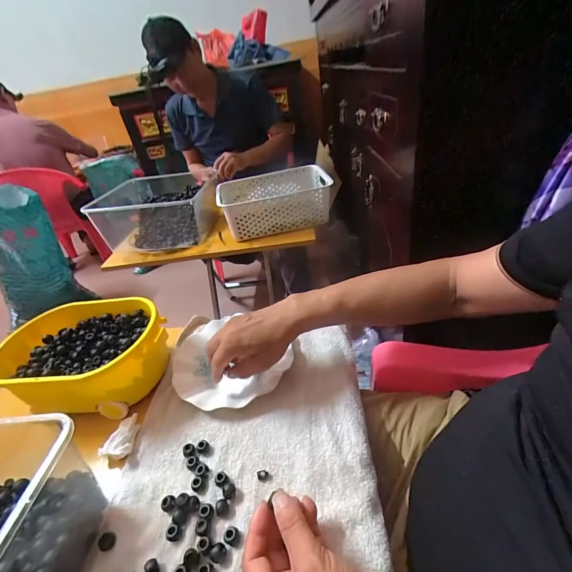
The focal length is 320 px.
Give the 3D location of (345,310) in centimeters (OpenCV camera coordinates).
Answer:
(8.2, 3.4, 43.6)

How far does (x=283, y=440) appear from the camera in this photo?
39.6 centimetres

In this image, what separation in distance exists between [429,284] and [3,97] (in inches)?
82.83

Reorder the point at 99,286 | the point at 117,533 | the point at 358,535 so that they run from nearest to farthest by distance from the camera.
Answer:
the point at 358,535
the point at 117,533
the point at 99,286

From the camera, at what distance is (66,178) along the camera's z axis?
5.559 feet

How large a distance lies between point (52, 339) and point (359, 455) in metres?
0.499

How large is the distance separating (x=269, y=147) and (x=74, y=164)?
137.6cm

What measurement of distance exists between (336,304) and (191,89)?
4.016 feet

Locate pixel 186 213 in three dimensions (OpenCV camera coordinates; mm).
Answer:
(-297, -217, 951)

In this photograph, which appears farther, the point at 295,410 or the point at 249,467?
the point at 295,410

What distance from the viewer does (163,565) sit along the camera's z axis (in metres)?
0.311

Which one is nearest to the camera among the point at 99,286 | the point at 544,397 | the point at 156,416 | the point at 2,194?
the point at 544,397

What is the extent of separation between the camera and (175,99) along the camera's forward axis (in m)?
1.298

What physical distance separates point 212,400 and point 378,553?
0.842 ft

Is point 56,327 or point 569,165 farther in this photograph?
point 56,327

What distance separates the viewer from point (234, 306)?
1505mm

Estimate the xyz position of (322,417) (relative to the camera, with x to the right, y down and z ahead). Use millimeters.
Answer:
(47, 170, 409)

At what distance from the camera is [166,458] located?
397 millimetres

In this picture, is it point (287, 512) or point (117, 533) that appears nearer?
point (287, 512)

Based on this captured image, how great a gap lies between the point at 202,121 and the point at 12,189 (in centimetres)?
86.0

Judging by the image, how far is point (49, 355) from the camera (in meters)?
0.482

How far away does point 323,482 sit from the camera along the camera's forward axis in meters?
0.348

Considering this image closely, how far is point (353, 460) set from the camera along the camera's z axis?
362 millimetres
